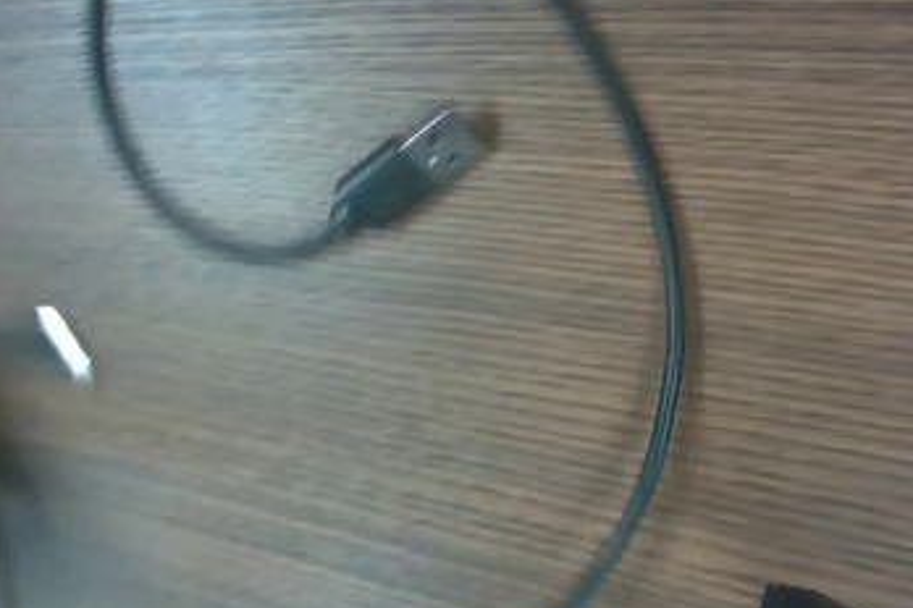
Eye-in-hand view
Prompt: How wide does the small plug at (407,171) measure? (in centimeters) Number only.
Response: 1.5

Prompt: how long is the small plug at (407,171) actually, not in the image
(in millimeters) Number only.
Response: 37

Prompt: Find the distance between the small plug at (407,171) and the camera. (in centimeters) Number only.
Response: 18.4

